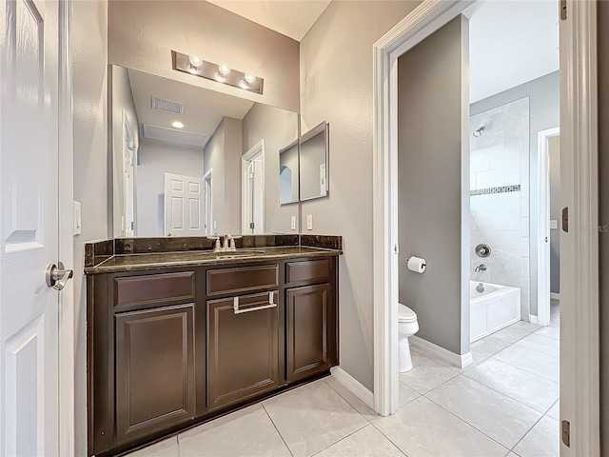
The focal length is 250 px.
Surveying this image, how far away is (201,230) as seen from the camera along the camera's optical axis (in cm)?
195

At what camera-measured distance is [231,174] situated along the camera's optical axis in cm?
210

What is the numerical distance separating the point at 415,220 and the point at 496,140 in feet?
6.26

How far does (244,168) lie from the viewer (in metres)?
2.16

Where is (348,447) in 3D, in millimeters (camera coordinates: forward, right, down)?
(1230, 216, 1073)

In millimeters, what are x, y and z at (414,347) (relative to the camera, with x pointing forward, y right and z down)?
(2318, 1013, 1092)

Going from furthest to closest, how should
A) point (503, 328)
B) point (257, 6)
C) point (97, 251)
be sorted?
1. point (503, 328)
2. point (257, 6)
3. point (97, 251)

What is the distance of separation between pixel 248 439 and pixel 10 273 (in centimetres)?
126

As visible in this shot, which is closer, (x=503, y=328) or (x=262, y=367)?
(x=262, y=367)

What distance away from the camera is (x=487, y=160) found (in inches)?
129

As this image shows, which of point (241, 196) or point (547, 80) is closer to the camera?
point (241, 196)

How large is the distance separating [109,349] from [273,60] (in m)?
2.33

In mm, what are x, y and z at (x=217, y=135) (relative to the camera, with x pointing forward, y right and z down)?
(2035, -705, -751)

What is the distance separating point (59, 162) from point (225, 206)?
1.23 m

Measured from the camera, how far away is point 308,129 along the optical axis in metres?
2.18

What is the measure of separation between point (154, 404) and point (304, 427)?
2.56ft

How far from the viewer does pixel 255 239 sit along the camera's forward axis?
7.09 ft

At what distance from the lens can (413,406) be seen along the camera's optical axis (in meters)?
1.53

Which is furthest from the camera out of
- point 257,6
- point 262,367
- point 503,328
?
point 503,328

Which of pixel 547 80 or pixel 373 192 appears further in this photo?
pixel 547 80

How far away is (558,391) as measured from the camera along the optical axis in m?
1.63

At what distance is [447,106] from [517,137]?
1.62 m

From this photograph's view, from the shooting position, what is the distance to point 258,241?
7.12ft
